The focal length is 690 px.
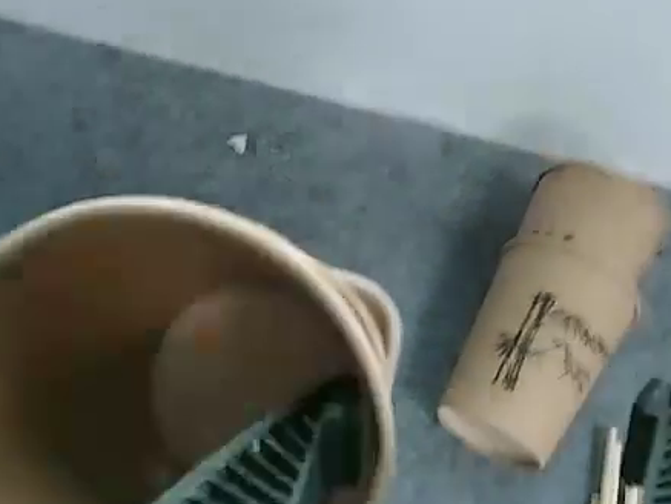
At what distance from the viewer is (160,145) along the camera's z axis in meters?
0.402

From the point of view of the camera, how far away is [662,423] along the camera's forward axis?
10.4 cm

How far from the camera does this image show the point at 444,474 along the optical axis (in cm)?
31.7

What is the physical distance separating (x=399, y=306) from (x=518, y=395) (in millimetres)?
90

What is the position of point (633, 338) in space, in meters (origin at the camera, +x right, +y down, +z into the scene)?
(0.157, 0.046, 0.352)

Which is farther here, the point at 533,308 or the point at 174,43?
the point at 174,43

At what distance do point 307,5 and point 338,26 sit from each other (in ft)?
0.063

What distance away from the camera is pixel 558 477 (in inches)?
12.49

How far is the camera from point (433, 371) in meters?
0.342

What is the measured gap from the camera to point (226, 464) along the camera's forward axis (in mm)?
100

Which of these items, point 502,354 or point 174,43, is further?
point 174,43

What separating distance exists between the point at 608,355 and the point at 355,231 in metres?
0.147

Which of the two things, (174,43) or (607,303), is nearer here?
(607,303)

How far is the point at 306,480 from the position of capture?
101 mm

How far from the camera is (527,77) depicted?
1.211 feet

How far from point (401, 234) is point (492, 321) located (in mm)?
88

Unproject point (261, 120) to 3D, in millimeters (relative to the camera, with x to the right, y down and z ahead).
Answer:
(-43, -77, 412)

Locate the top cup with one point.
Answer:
(85,394)
